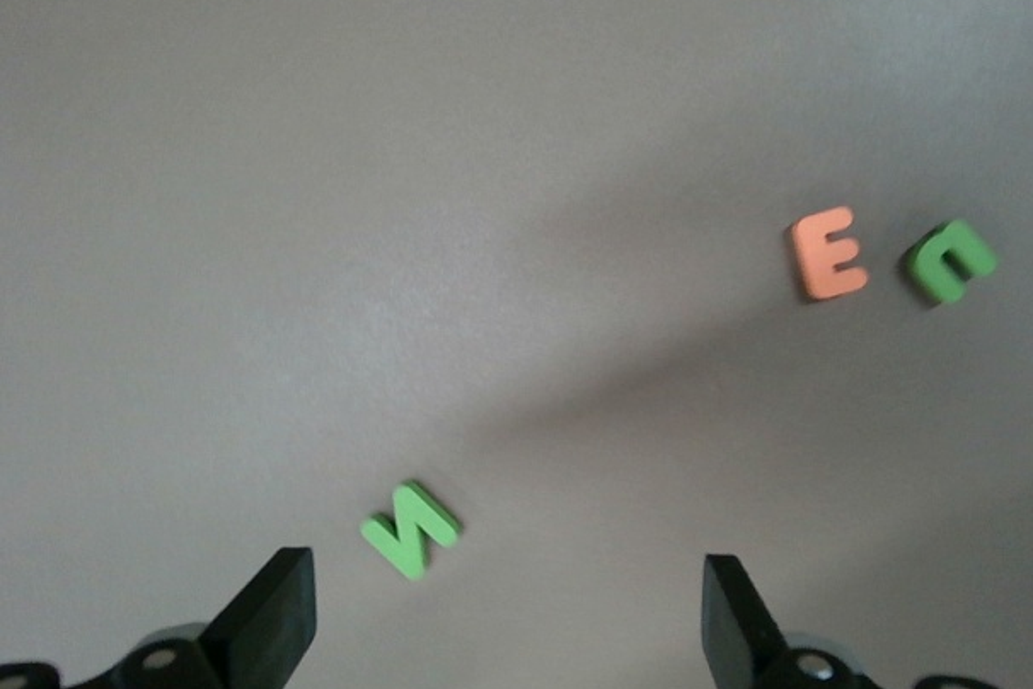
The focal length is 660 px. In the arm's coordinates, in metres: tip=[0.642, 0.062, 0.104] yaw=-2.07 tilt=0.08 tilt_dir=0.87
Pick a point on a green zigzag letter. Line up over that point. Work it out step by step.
Green zigzag letter: pixel (418, 512)
Where the gripper would land: (546, 469)
Error right in the image ≈ -0.052 m
Error up in the image ≈ -0.017 m
Image right, in the arm's axes = (cos(yaw), sin(yaw)) = (cos(-2.07), sin(-2.07)) = (-0.479, -0.878)
Image up, in the arm's axes = (-sin(yaw), cos(yaw)) = (0.878, -0.479)
Move = error right * image right + error up * image up = -0.052 * (-0.479, -0.878) + (-0.017) * (0.878, -0.479) = (0.010, 0.054) m
New position = tip + move = (0.642, 0.062) + (0.010, 0.054) = (0.652, 0.116) m
Distance to move = sqrt(0.010^2 + 0.054^2) = 0.055 m
Lined up before the move (within 0.02 m)? 0.055 >= 0.02, so no
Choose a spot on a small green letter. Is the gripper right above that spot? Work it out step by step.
Small green letter: pixel (952, 256)
Where the gripper would land: (546, 469)
Error right in the image ≈ 0.155 m
Error up in the image ≈ 0.083 m
Image right, in the arm's axes = (cos(yaw), sin(yaw)) = (cos(-2.07), sin(-2.07)) = (-0.479, -0.878)
Image up, in the arm's axes = (-sin(yaw), cos(yaw)) = (0.878, -0.479)
Move = error right * image right + error up * image up = 0.155 * (-0.479, -0.878) + 0.083 * (0.878, -0.479) = (-0.001, -0.176) m
New position = tip + move = (0.642, 0.062) + (-0.001, -0.176) = (0.641, -0.114) m
Distance to move = sqrt((-0.001)^2 + (-0.176)^2) = 0.176 m
Lined up (within 0.02 m)? 0.176 >= 0.02, so no
